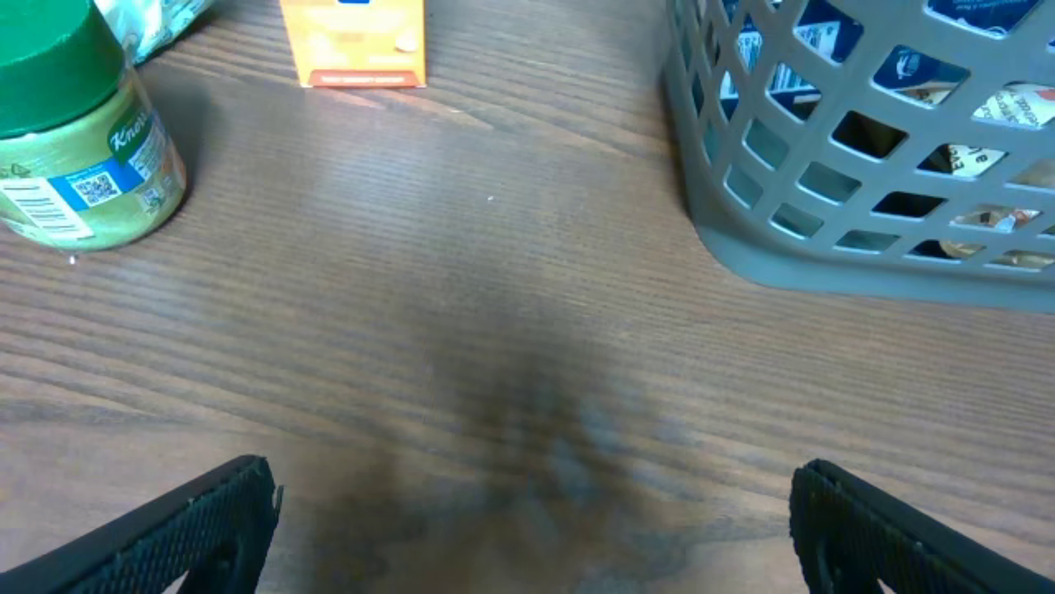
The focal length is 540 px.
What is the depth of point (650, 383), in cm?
22.0
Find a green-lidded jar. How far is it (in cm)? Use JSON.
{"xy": [93, 175], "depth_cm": 19.1}
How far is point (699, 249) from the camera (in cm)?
26.5
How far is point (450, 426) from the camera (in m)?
0.199
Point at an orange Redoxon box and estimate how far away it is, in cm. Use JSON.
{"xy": [356, 38], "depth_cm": 27.0}
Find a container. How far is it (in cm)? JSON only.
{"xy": [829, 208], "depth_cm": 21.6}
